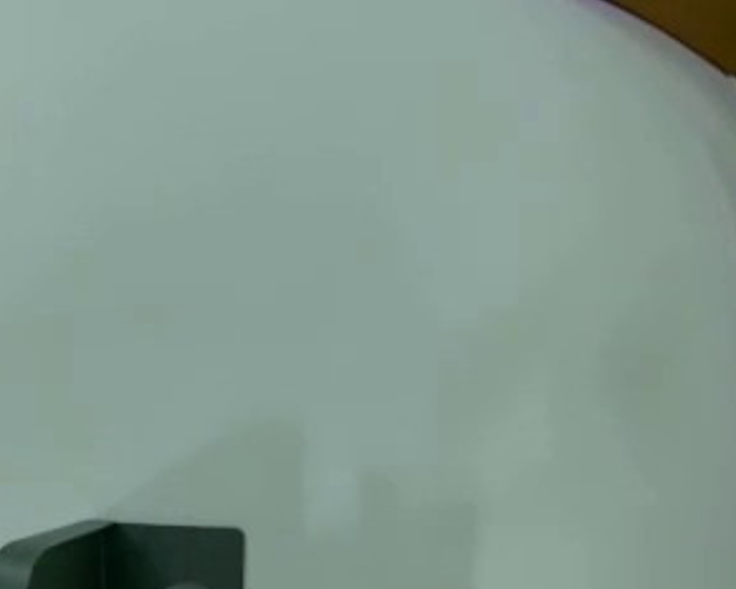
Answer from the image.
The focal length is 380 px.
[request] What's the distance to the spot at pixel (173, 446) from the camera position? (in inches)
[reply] The camera is 7.4 inches from the spot at pixel (173, 446).
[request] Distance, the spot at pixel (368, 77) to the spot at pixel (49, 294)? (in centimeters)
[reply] About 32.6 centimeters.
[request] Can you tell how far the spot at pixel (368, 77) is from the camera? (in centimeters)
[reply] Close to 36.3 centimeters.
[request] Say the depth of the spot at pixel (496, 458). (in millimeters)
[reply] Roughly 245 millimeters.
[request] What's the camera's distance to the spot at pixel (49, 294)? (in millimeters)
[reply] Around 203 millimeters.
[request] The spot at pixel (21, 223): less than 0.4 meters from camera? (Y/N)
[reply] Y
